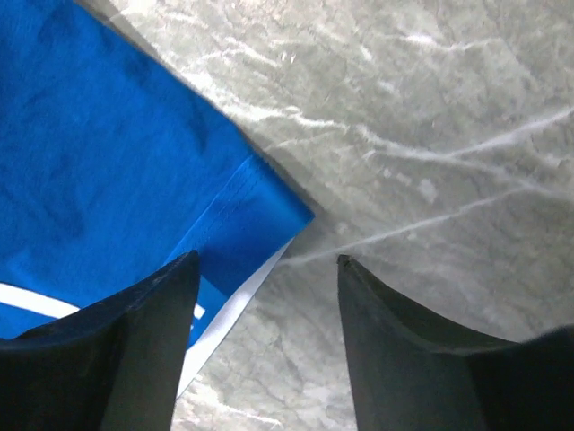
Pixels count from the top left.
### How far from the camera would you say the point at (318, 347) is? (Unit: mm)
171 mm.

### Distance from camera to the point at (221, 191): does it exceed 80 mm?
Yes.

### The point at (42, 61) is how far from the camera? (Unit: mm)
137 mm.

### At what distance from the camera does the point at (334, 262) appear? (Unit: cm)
15.5 cm.

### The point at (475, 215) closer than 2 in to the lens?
No.

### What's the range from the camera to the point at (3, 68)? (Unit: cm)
13.9 cm.

